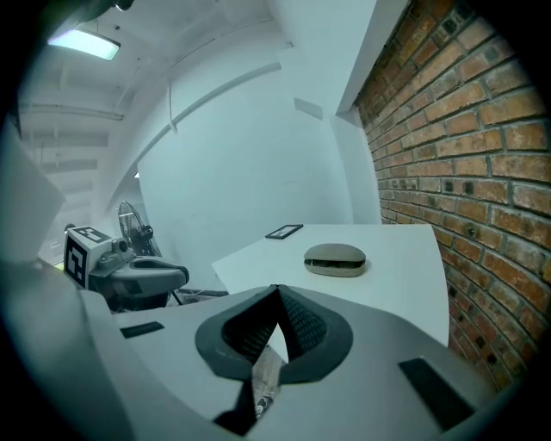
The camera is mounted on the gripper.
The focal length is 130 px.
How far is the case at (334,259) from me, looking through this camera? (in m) About 0.297 metres
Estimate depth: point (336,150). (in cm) About 75.7 centimetres
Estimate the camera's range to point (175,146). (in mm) About 1087 millimetres
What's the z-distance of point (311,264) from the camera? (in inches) About 13.6 inches
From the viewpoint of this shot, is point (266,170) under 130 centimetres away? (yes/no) Yes
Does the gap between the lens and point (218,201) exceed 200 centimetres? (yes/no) No
